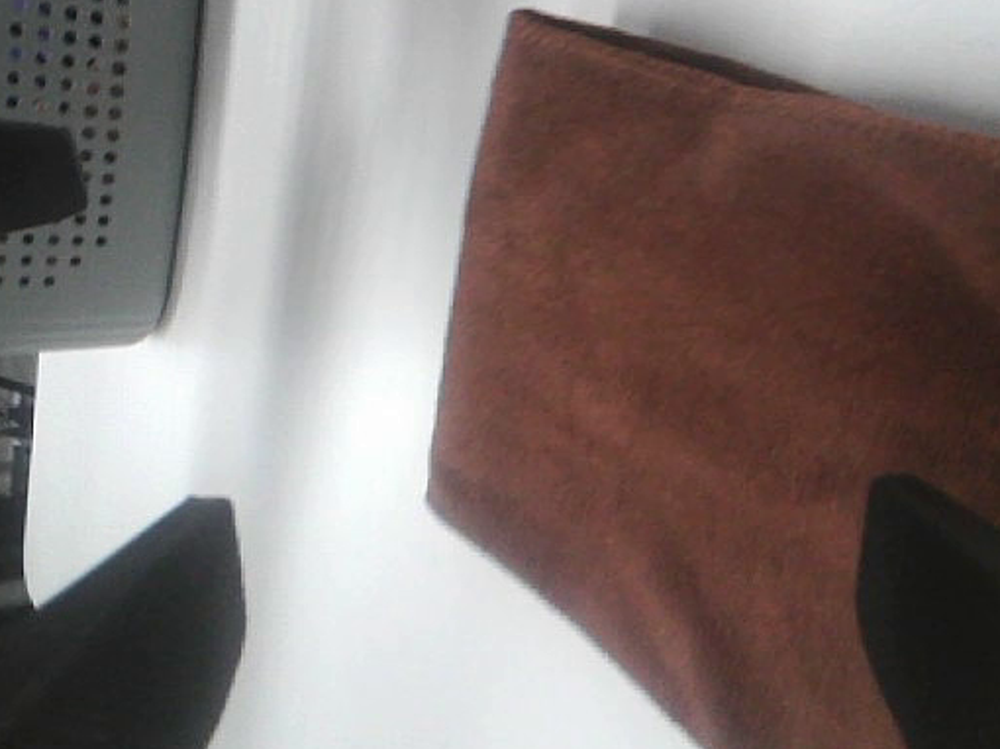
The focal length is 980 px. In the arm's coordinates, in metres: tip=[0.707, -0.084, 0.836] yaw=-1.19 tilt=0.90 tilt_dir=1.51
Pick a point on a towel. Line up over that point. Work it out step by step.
Towel: pixel (773, 436)
Where the gripper would land: (793, 495)
Error right in the image ≈ -0.004 m
Error up in the image ≈ 0.009 m
Image right, in the arm's axes = (cos(yaw), sin(yaw)) = (cos(-1.19), sin(-1.19)) = (0.372, -0.928)
Image up, in the arm's axes = (-sin(yaw), cos(yaw)) = (0.928, 0.372)
Move = error right × image right + error up × image up = -0.004 × (0.372, -0.928) + 0.009 × (0.928, 0.372) = (0.007, 0.007) m
Goal = tip + move = (0.707, -0.084) + (0.007, 0.007) = (0.714, -0.077) m
Distance to move = √(0.007² + 0.007²) = 0.010 m
Lined up to begin with (within 0.02 m)? 0.010 < 0.02, so yes
